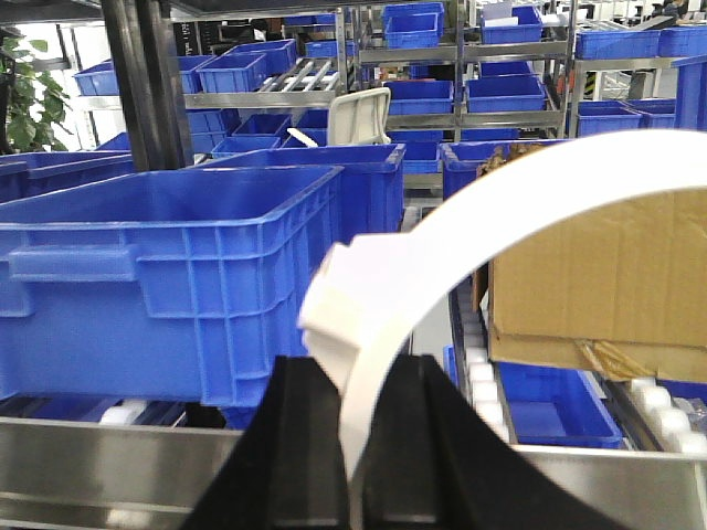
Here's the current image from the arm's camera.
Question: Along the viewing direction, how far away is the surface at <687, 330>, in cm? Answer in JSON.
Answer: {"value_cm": 46.3}

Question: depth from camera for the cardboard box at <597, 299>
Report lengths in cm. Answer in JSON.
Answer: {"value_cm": 47.7}

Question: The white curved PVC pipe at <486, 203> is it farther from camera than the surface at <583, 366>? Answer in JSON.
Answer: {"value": false}

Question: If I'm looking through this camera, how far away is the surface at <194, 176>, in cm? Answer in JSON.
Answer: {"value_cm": 83.1}

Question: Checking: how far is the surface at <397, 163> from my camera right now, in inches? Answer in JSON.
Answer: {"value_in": 32.9}

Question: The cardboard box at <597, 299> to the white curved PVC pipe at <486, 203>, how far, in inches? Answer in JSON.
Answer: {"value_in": 16.4}

